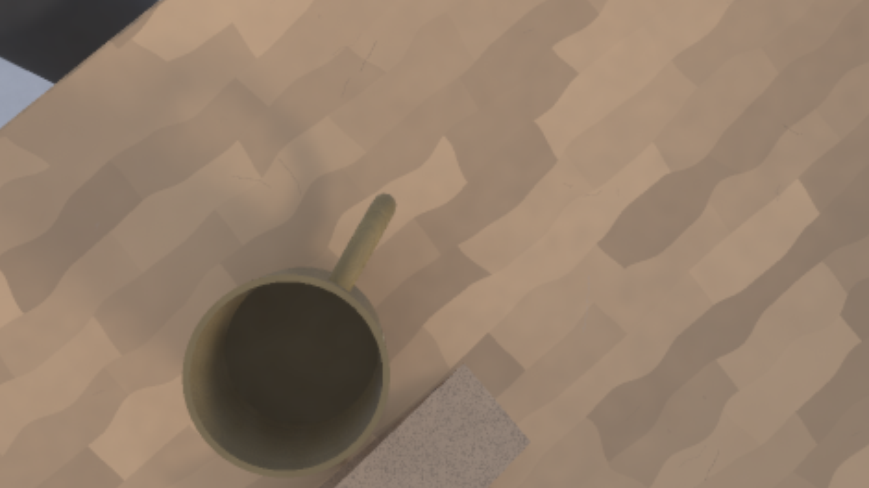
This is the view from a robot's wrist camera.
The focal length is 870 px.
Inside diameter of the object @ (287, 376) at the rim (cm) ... 7.0cm
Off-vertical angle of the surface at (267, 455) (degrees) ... 0 deg
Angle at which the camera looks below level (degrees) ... 85 deg
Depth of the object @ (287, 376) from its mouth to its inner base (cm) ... 8.0cm
